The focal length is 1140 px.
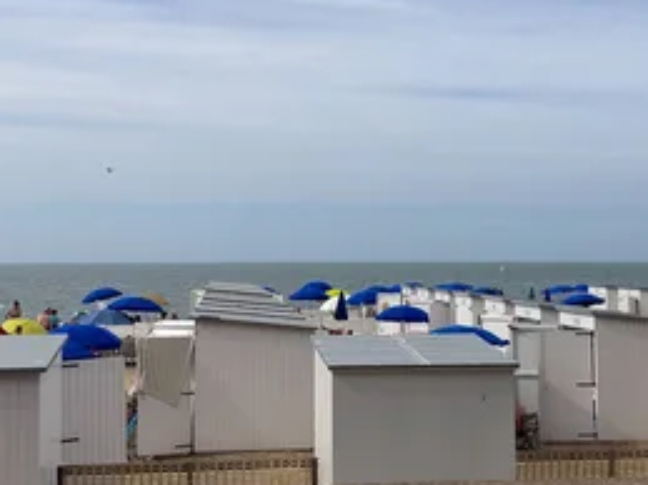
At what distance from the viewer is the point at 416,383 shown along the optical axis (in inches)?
428

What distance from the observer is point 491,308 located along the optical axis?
26546 millimetres

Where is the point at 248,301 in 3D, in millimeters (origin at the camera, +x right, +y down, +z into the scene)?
(-1539, 1223, 23676)

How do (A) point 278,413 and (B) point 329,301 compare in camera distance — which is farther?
(B) point 329,301

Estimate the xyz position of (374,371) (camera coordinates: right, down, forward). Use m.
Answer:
(0.48, 1.23, 10.83)

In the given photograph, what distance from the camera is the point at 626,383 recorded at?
16999mm

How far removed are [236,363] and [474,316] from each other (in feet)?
39.2

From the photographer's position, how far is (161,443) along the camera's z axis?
51.5ft

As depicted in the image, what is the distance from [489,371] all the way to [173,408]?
244 inches

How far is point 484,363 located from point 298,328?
17.8ft

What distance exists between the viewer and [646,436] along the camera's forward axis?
16.9m

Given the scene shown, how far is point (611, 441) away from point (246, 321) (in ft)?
18.9

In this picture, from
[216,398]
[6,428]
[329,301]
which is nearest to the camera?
[6,428]

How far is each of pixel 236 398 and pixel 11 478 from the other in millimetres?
6229

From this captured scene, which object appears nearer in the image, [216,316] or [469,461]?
[469,461]

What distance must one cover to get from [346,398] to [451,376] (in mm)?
1023

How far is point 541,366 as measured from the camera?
56.0 ft

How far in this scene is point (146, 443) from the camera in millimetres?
15691

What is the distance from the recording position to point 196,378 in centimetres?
1576

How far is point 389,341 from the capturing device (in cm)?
1324

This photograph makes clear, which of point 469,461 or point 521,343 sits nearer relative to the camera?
point 469,461

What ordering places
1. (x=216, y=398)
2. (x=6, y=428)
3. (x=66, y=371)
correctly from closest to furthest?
1. (x=6, y=428)
2. (x=66, y=371)
3. (x=216, y=398)

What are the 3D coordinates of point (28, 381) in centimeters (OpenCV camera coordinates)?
(-249, 118, 979)
